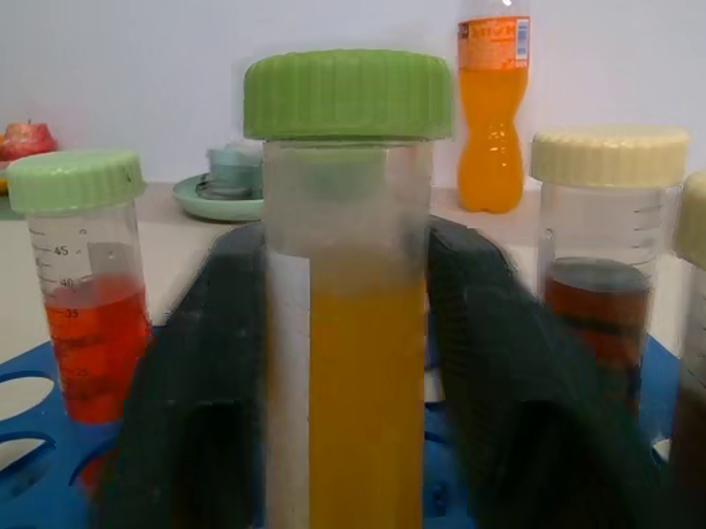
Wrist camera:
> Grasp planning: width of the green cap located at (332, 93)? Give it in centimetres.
roughly 1.2 centimeters
